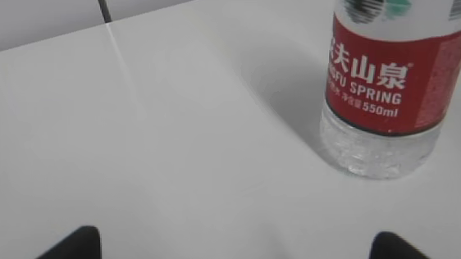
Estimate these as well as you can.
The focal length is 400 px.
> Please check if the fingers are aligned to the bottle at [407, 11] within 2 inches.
No
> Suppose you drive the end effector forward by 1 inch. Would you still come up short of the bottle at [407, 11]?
Yes
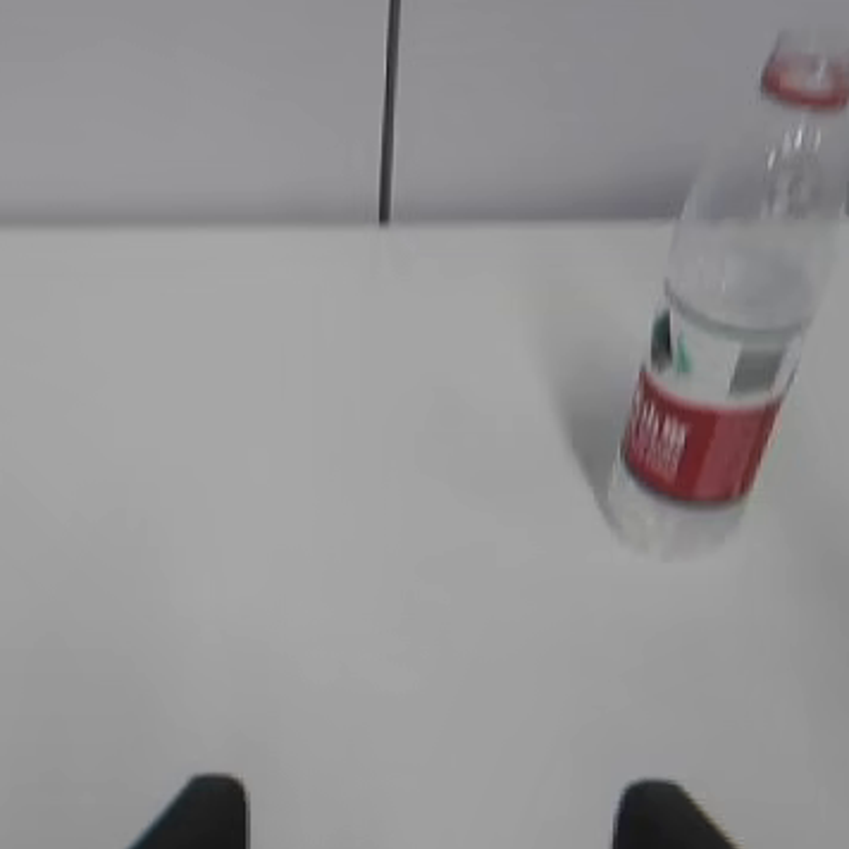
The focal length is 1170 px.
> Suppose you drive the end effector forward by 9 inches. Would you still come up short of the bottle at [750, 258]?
Yes
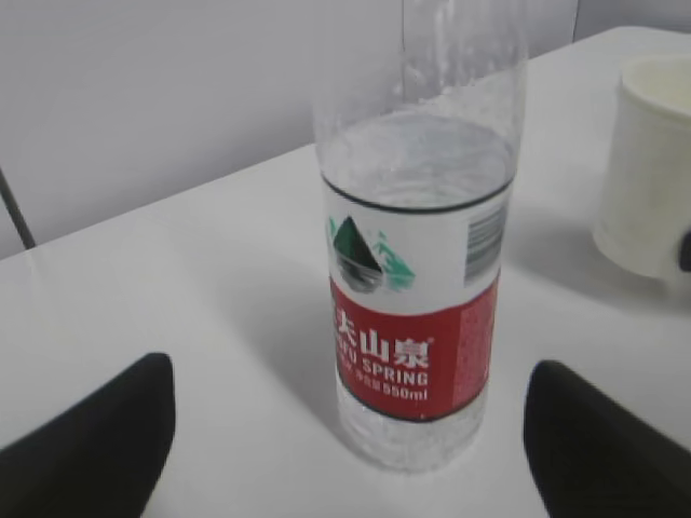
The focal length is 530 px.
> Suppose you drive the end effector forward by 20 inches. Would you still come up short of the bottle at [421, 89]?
No
